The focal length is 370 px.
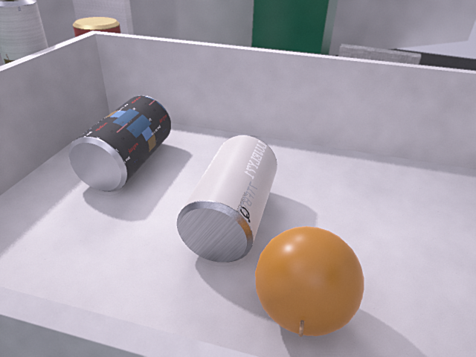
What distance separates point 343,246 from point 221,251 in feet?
0.349

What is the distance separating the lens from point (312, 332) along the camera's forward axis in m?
0.238

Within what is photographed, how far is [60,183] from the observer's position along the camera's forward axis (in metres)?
0.407

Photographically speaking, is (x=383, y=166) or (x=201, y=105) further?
(x=201, y=105)

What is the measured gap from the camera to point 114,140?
368 mm

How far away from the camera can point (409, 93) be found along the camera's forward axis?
430 millimetres

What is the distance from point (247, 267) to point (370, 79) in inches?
10.65

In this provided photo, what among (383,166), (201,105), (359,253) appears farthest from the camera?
(201,105)

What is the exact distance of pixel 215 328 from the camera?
0.267 m

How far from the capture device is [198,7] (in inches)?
120.07

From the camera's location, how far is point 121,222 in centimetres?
35.8

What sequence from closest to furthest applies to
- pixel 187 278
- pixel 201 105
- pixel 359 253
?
pixel 187 278, pixel 359 253, pixel 201 105

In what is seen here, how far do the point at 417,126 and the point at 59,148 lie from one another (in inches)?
17.59

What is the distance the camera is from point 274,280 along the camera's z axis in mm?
234

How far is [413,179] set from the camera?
0.435 m

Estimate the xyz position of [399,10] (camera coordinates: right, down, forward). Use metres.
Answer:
(1.721, -1.801, 3.906)

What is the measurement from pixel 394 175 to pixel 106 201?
0.333 metres

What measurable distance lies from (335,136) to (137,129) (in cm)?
25.2

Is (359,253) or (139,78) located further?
(139,78)

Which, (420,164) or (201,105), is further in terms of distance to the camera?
(201,105)

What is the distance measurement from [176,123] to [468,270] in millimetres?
398

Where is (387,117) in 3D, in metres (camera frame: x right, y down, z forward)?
(0.185, -0.076, 0.451)

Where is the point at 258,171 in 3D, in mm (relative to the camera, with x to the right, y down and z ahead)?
(19, -6, 334)
